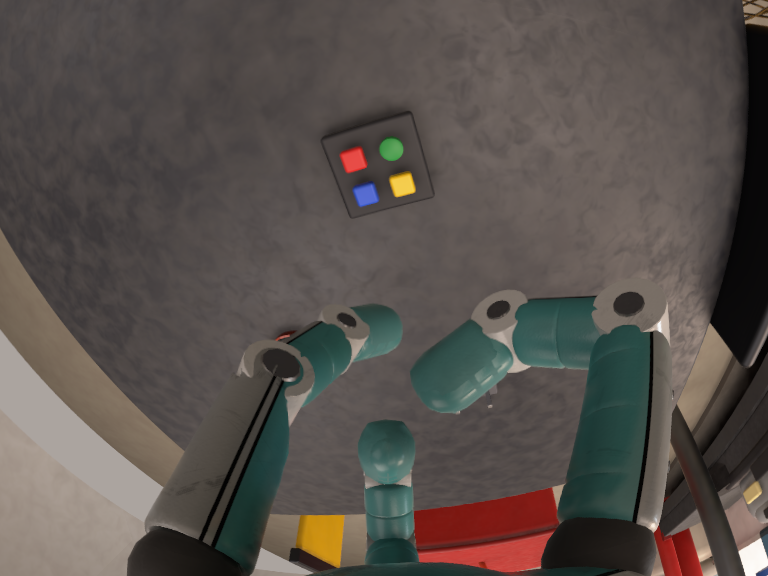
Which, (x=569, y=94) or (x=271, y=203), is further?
(x=271, y=203)

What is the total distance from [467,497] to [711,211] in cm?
100.6

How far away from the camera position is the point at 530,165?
426 millimetres

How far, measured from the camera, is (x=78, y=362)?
2.307 m

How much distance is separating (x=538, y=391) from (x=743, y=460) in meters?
3.252

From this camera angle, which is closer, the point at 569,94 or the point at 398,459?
the point at 398,459

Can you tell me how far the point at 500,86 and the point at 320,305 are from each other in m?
0.400

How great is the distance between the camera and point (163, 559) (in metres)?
0.036

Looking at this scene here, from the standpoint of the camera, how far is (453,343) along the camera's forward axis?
9.1cm

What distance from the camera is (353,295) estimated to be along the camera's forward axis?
21.89 inches

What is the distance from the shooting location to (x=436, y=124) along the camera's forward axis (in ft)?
1.325

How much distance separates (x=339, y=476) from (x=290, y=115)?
0.895m

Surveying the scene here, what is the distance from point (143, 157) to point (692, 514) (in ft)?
17.364

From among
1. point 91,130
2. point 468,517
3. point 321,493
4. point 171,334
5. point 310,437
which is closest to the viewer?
point 91,130

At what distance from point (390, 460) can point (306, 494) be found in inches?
44.53

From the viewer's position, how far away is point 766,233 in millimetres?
365

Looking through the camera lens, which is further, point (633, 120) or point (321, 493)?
point (321, 493)

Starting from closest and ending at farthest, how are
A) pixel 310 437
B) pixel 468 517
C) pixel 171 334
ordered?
pixel 171 334 < pixel 310 437 < pixel 468 517

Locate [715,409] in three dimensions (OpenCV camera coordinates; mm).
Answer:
(3102, 1137, 2373)

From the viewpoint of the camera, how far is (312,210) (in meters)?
0.475

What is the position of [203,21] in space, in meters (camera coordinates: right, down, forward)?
(-0.213, -0.315, 0.324)

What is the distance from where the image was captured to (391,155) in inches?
15.32

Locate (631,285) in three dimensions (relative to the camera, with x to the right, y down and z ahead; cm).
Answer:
(5.5, -0.1, 7.0)
